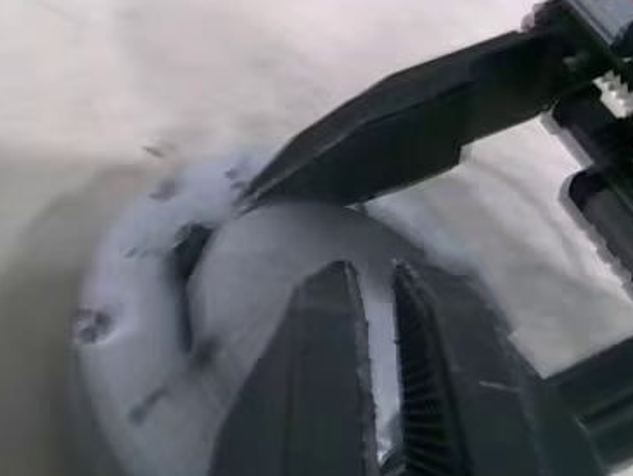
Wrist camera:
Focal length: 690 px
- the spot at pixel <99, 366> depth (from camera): 10.3 cm.
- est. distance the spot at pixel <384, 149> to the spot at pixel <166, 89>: 8.9 cm.
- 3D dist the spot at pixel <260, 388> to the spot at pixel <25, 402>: 7.8 cm.
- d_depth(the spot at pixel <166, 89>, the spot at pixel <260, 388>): 12.8 cm.
